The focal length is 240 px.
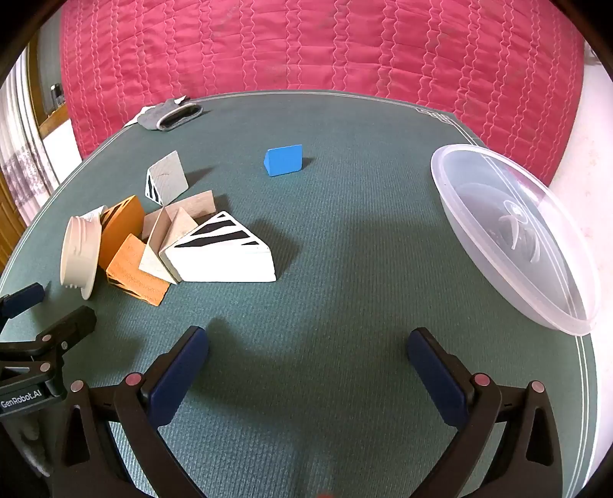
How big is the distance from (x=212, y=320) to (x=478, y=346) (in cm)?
15.1

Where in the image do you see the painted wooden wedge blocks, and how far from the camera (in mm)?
(186, 240), 112 mm

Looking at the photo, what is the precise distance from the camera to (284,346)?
0.358 feet

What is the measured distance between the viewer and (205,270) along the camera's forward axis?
122mm

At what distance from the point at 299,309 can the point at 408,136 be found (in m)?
0.282

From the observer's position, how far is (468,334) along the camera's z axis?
0.359 ft

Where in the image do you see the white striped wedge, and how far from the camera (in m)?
(222,253), 0.111 m

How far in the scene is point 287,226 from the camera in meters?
0.158

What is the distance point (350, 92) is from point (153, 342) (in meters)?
0.537

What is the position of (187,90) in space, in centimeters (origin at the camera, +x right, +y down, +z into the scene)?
(-29.2, -41.3, 41.1)

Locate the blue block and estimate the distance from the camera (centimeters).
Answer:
[284,160], 18.7 centimeters

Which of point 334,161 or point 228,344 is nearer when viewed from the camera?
point 228,344

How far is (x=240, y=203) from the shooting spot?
0.173 meters

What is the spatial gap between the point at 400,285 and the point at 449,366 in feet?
0.216

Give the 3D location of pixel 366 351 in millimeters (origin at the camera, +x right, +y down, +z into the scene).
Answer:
(29, 45, 107)

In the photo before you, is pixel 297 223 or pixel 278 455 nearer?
pixel 278 455

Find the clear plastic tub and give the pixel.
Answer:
(513, 234)

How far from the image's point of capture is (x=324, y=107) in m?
0.327

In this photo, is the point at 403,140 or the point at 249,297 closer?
the point at 249,297

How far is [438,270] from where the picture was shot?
137 millimetres

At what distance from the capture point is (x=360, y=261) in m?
0.141
